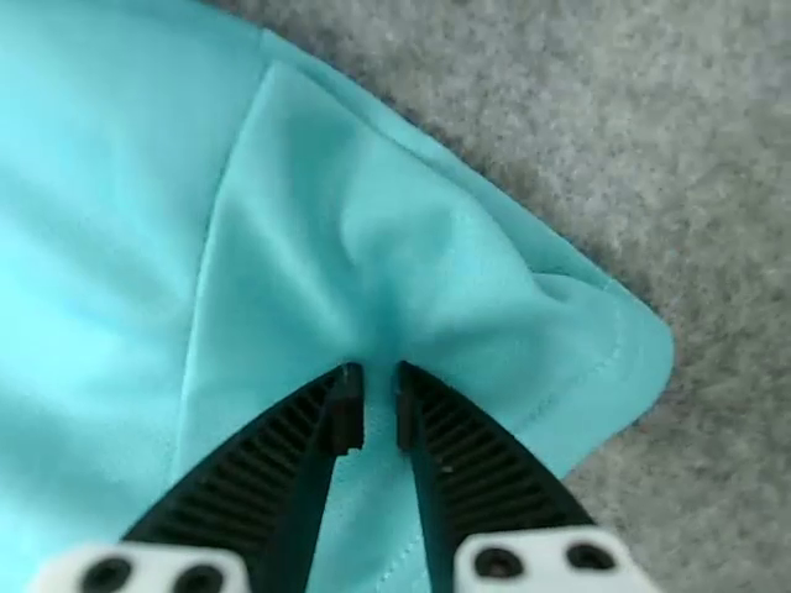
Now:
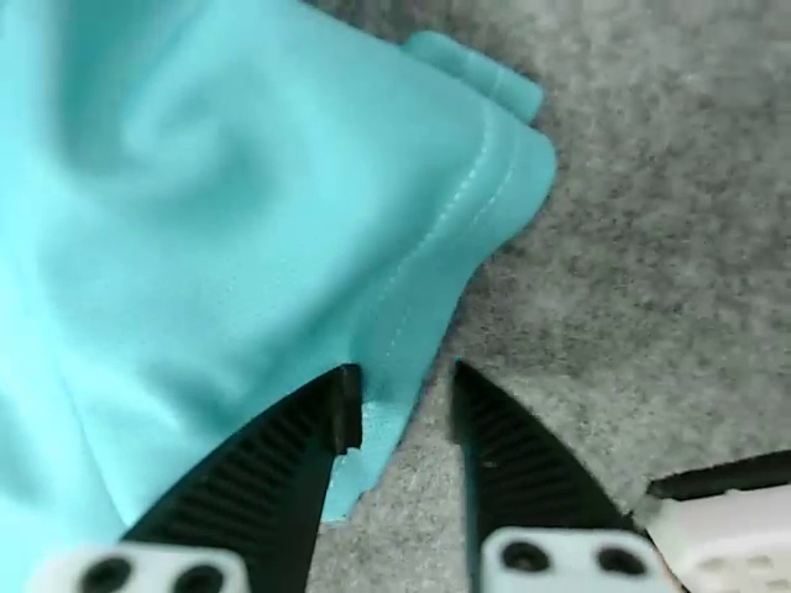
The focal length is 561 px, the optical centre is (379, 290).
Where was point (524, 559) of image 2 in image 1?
on the gripper
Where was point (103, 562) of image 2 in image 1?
on the gripper
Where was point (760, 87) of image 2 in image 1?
out of view
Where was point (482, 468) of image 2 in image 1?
on the gripper
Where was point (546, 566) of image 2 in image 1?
on the gripper
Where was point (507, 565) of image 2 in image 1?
on the gripper
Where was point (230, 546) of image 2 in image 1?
on the gripper
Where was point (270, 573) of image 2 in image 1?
on the gripper
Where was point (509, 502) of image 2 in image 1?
on the gripper
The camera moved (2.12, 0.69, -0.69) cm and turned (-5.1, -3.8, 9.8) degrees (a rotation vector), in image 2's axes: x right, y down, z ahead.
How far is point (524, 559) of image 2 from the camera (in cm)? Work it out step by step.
Match in image 1: it moves with the camera, so can't triangulate
Estimated depth ≈ 7.5 cm
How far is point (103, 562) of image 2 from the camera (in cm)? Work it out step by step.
Match in image 1: it moves with the camera, so can't triangulate
Estimated depth ≈ 7.3 cm
